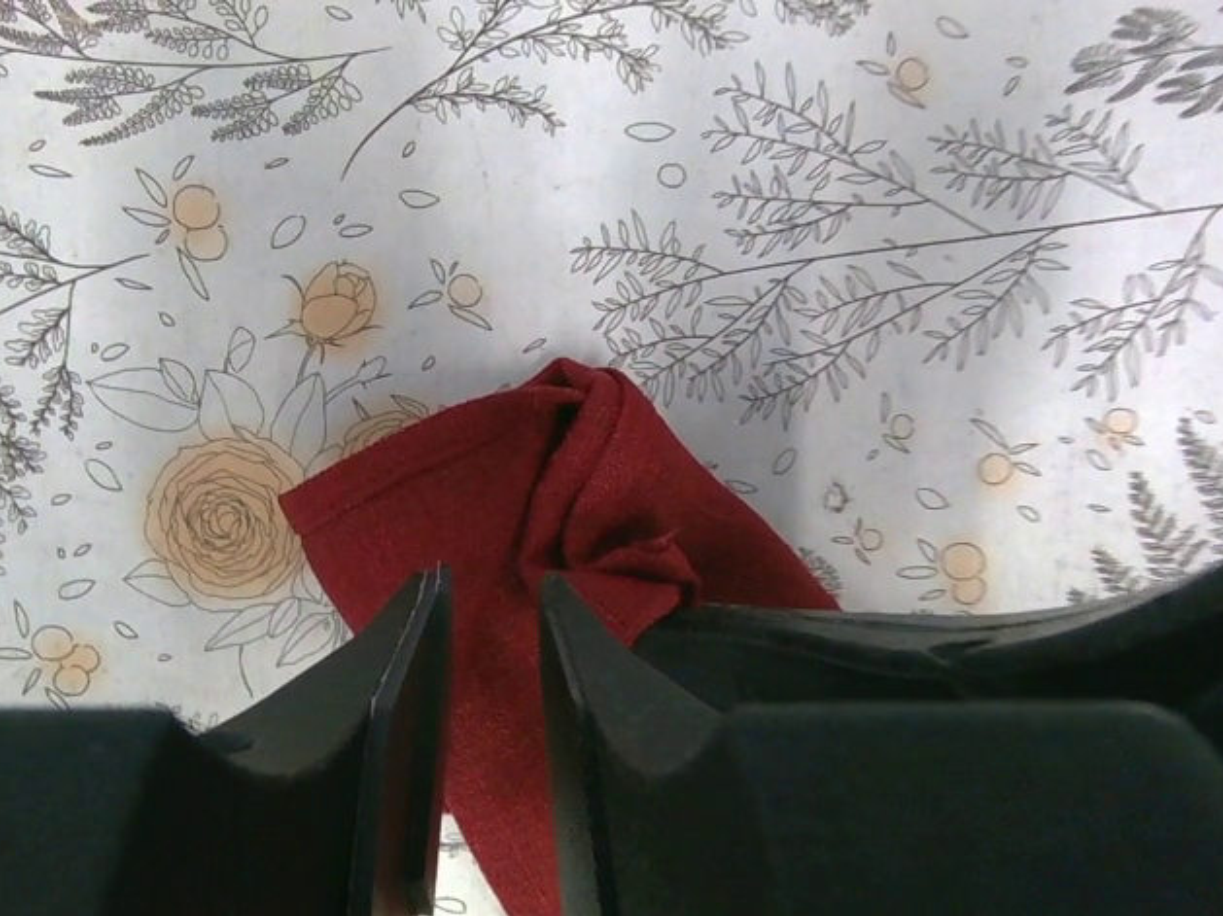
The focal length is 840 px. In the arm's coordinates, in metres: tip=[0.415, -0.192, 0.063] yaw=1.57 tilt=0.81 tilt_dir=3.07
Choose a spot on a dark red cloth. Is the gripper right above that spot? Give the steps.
Dark red cloth: pixel (541, 481)
Where the gripper would land: (481, 554)
Gap right in the picture ≈ 0.013 m
Gap up in the picture ≈ 0.016 m
Picture right, in the arm's axes = (cos(yaw), sin(yaw)) = (cos(1.57), sin(1.57)) = (0.001, 1.000)
Picture up, in the arm's axes = (-sin(yaw), cos(yaw)) = (-1.000, 0.001)
Move = gap right * picture right + gap up * picture up = 0.013 * (0.001, 1.000) + 0.016 * (-1.000, 0.001) = (-0.016, 0.013) m
Goal = tip + move = (0.415, -0.192) + (-0.016, 0.013) = (0.399, -0.179) m
Distance to move = sqrt((-0.016)^2 + 0.013^2) = 0.021 m
Lined up (within 0.02 m)? 0.021 >= 0.02, so no
